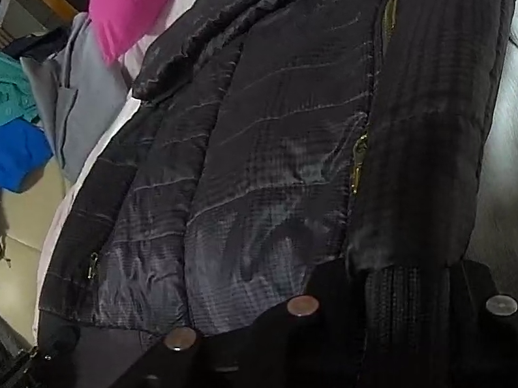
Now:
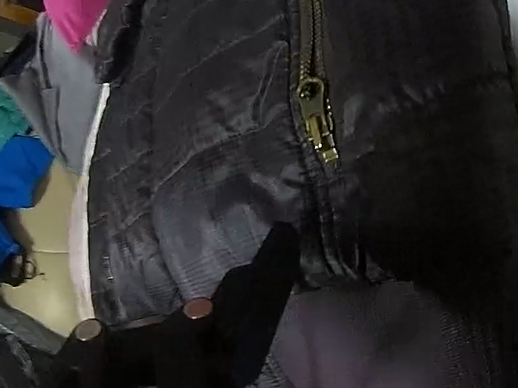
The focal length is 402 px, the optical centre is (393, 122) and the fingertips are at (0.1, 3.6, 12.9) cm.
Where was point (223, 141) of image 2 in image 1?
[287, 185]
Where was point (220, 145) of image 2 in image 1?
[283, 188]
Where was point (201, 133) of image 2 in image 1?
[267, 173]
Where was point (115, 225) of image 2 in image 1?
[129, 234]
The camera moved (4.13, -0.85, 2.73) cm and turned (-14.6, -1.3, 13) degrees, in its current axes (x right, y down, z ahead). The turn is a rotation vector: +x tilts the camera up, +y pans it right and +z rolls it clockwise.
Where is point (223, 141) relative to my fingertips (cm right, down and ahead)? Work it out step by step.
Match in image 1: (287, 185)
Lens distortion: too large to triangulate
Depth: about 17.2 cm
Right of the camera: about -7.8 cm
Down from the camera: about 0.9 cm
Offset = (right, down, depth) - fingertips = (-7.8, 0.9, 17.2) - (0.1, 3.6, 12.9) = (-7.9, -2.7, 4.3) cm
Between the fingers? no
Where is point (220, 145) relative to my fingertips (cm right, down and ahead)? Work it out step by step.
Match in image 1: (283, 188)
Lens distortion: too large to triangulate
Depth: about 17.2 cm
Right of the camera: about -8.0 cm
Down from the camera: about 1.1 cm
Offset = (right, down, depth) - fingertips = (-8.0, 1.1, 17.2) - (0.1, 3.6, 12.9) = (-8.1, -2.5, 4.3) cm
Between the fingers? no
